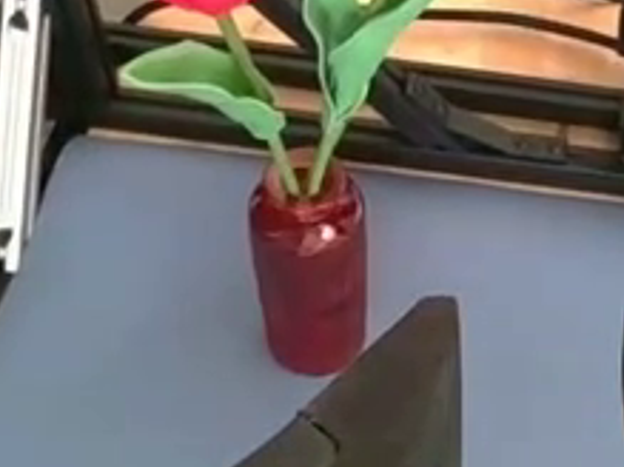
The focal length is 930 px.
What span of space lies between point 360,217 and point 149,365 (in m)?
0.15

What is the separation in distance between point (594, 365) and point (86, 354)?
10.50 inches

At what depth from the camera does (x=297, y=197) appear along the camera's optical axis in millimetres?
400

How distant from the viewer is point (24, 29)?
1.698ft

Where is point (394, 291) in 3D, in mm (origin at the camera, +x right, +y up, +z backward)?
(48, -32, -519)

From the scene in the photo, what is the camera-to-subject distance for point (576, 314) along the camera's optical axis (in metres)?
0.50

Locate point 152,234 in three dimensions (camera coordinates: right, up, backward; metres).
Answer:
(-0.088, 0.000, -0.547)

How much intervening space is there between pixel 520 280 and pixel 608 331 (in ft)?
0.19

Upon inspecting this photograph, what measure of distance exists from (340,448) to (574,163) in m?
0.50

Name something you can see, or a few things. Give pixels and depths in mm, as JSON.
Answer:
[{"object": "red vase", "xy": [309, 263], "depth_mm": 408}]

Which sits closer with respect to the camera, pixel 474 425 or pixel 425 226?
pixel 474 425

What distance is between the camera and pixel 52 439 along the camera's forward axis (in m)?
0.48

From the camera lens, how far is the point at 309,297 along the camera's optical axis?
0.43 metres

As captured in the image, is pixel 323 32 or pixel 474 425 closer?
pixel 323 32

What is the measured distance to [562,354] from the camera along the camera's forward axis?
19.23 inches

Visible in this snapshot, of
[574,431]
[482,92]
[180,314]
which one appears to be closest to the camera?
[574,431]

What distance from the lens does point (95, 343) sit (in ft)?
1.67

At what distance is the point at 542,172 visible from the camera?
1.794 ft
